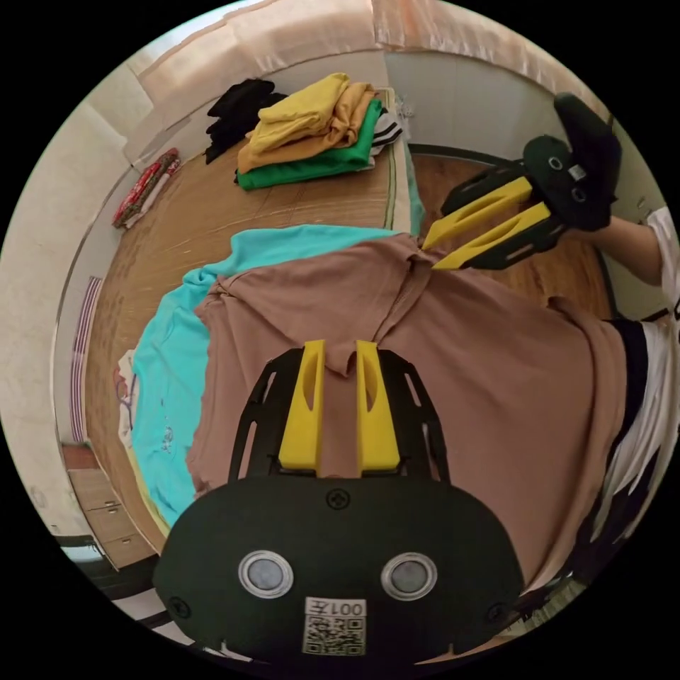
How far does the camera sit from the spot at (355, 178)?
Approximately 31.7 cm.
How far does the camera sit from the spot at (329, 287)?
Approximately 22.9 cm.
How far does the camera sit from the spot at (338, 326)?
Approximately 21.7 cm.
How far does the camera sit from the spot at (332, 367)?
Approximately 20.8 cm.
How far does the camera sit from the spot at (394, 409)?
Approximately 8.0 cm.
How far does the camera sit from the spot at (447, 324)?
Approximately 19.8 cm.
